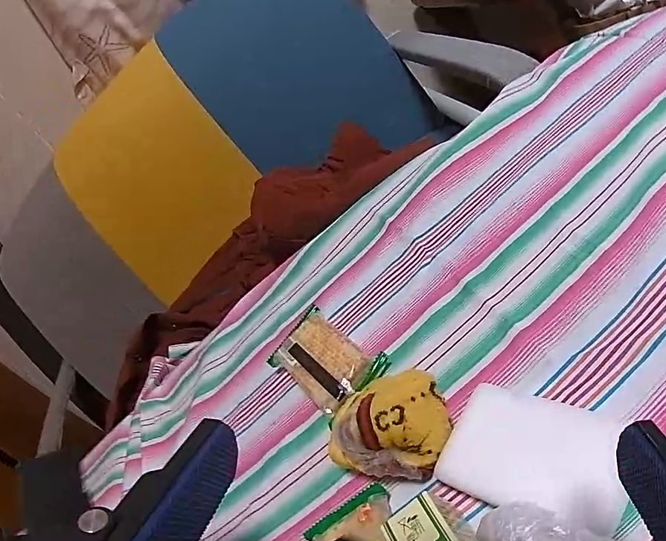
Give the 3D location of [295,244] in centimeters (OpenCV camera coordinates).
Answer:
(-4.4, -2.9, 52.0)

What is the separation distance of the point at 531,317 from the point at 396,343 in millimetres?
102

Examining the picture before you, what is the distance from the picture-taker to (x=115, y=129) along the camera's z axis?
887 mm

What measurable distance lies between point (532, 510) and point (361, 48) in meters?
0.90

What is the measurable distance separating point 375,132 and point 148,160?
0.49 metres

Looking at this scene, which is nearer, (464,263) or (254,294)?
(464,263)

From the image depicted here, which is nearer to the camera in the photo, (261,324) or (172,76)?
(261,324)

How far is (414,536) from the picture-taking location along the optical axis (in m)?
0.20

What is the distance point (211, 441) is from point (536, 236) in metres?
0.27

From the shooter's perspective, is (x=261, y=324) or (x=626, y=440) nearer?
(x=626, y=440)

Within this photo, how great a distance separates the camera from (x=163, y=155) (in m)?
0.91

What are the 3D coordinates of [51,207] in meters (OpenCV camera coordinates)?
(-0.694, -0.150, 0.950)

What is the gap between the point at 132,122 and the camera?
0.88m

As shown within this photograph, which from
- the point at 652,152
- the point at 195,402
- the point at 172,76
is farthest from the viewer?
the point at 172,76

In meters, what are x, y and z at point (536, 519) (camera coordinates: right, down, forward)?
(0.084, 0.109, 0.162)

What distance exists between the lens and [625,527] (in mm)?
152

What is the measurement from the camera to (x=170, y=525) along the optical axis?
0.249 feet

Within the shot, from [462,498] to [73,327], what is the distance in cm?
116.5

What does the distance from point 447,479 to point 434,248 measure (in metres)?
0.20

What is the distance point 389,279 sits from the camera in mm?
377

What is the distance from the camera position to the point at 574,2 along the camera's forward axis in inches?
27.92

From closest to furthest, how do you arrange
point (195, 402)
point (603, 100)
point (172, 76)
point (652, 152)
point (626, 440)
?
1. point (626, 440)
2. point (652, 152)
3. point (603, 100)
4. point (195, 402)
5. point (172, 76)

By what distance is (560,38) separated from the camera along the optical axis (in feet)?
2.43
